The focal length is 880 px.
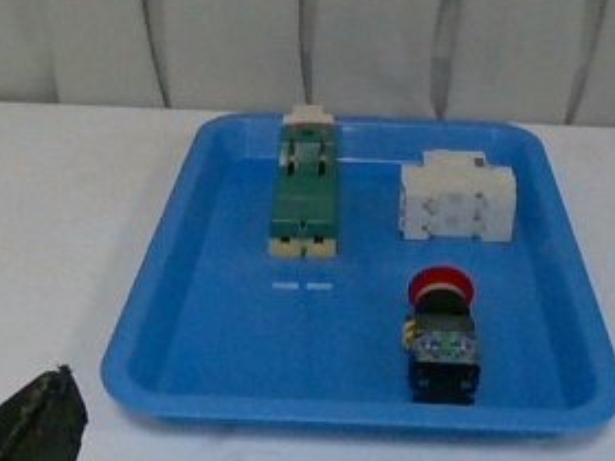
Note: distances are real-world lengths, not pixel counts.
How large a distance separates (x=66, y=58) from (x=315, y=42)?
0.208 meters

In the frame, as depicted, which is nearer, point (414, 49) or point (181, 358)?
point (181, 358)

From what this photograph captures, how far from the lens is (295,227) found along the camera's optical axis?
564 millimetres

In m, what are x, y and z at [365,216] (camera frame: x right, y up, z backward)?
(0.041, 0.010, -0.617)

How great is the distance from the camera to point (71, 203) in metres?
0.638

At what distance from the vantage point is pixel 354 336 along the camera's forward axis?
0.510m

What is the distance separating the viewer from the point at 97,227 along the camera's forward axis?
0.610m

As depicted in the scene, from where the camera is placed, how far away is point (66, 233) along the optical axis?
1.979ft

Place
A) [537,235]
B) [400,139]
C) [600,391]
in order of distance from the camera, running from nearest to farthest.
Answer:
[600,391] → [537,235] → [400,139]

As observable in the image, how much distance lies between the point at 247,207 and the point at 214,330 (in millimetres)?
136

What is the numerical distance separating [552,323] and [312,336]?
5.49 inches

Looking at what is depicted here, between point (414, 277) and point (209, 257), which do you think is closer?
point (414, 277)

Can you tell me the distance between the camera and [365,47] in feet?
2.314

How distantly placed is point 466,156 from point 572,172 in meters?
0.112

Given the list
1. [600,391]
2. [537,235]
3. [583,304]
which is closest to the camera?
[600,391]

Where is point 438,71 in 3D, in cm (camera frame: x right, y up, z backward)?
(10.9, 13.3, -72.4)

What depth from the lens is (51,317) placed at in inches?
20.85

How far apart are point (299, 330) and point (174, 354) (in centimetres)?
7.3

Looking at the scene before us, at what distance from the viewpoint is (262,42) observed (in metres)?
0.711

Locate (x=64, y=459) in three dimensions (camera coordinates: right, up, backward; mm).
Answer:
(-27, -25, -99)

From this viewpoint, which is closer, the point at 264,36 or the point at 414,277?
the point at 414,277

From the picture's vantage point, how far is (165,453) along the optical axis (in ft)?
1.443

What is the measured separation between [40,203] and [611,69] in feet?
1.498
